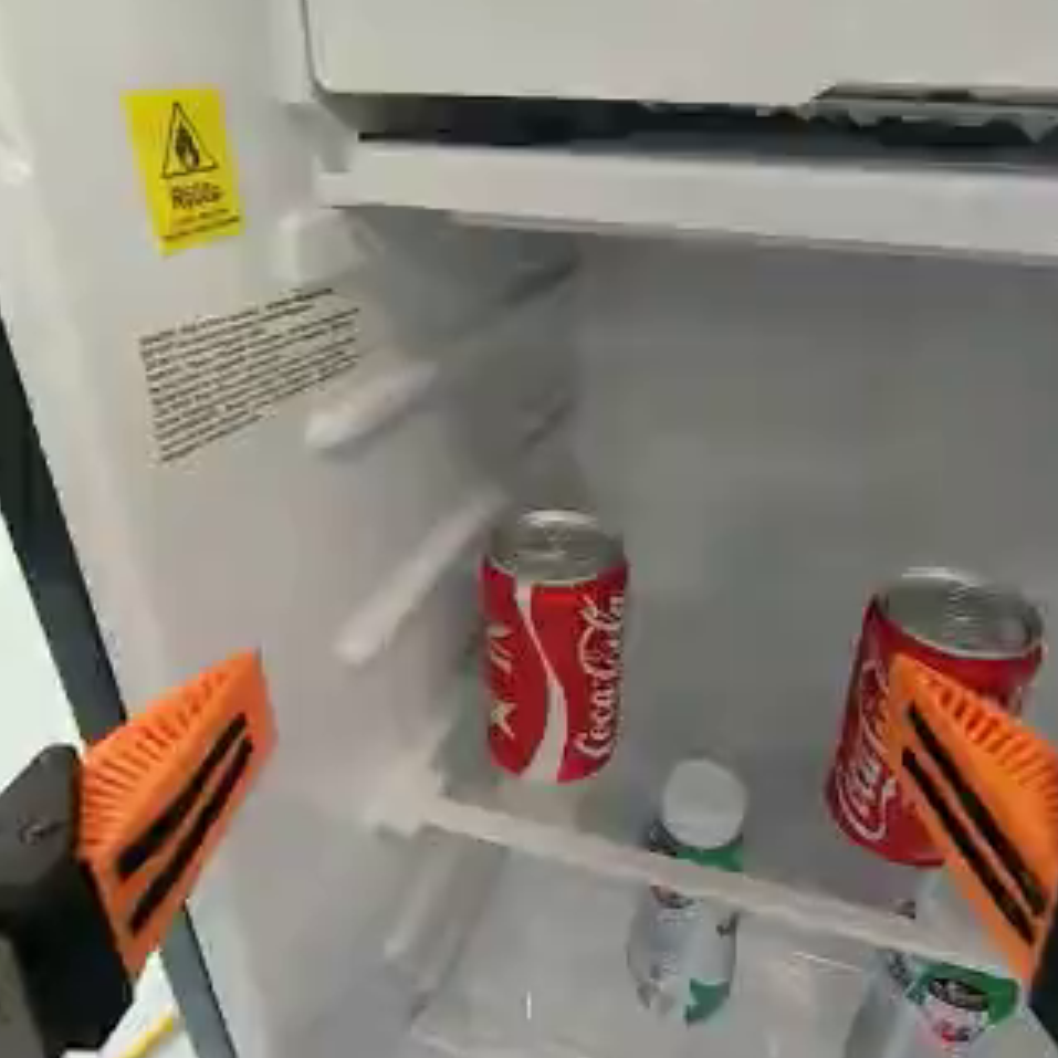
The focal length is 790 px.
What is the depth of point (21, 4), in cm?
14.2
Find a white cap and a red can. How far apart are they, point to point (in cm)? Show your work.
White cap: pixel (701, 797), depth ≈ 37.2 cm
Red can: pixel (555, 572), depth ≈ 29.5 cm
Offset in the image plane ≈ 13.0 cm
Depth offset = 37.2 − 29.5 = 7.7 cm
Straight-line distance = √(offset in the image plane² + depth offset²) = √(13.0² + 7.7²) = 15.1 cm
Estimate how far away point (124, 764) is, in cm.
13.8
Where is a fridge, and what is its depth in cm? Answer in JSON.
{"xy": [1026, 67], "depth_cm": 16.3}
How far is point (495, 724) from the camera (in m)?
0.326
